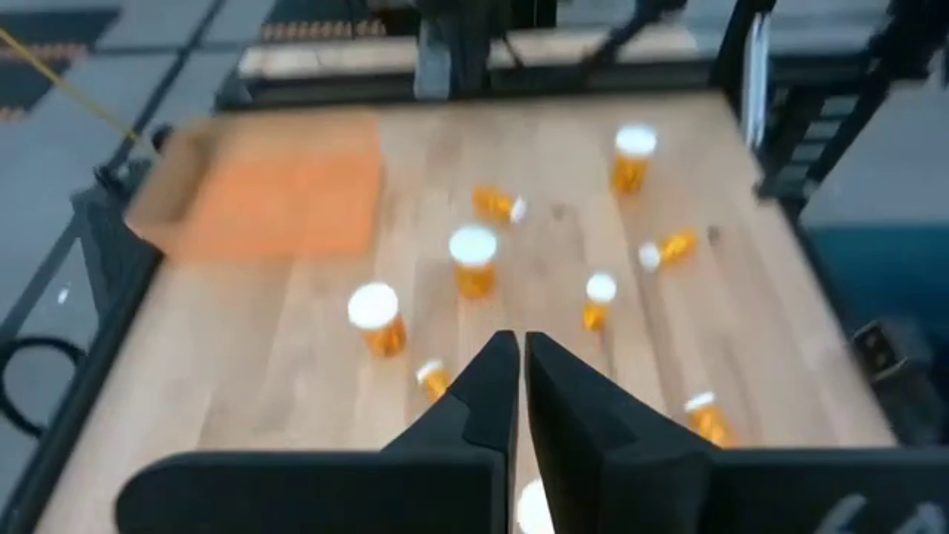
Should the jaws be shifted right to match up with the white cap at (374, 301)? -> No.
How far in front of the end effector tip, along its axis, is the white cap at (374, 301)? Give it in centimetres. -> 29.8 cm.
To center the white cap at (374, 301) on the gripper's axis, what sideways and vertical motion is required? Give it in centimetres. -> Left: 10.4 cm, down: 11.7 cm.
